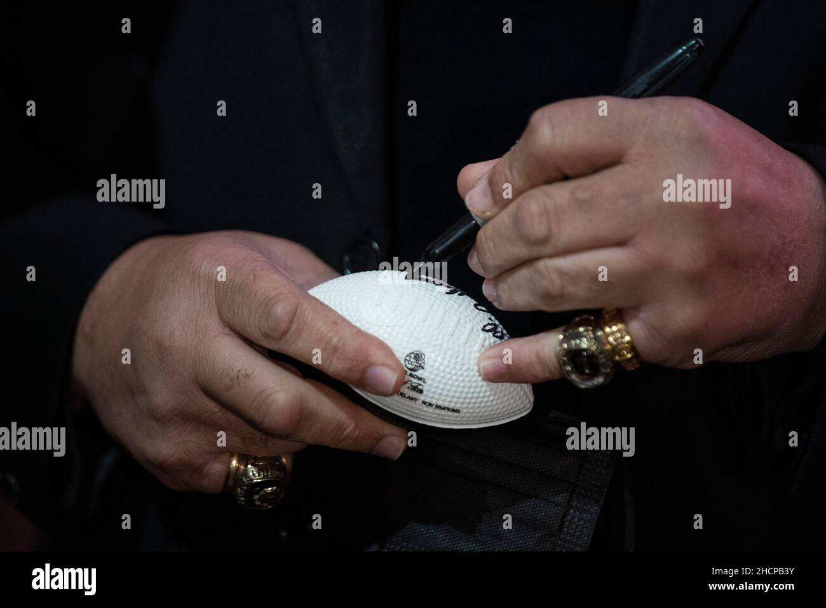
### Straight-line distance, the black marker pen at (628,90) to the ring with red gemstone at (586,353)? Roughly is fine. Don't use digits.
ten centimetres

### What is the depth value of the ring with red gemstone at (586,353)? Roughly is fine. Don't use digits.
twenty-nine centimetres

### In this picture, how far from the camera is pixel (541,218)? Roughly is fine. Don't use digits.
twenty-eight centimetres

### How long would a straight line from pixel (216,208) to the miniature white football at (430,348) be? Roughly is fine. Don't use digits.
seventeen centimetres

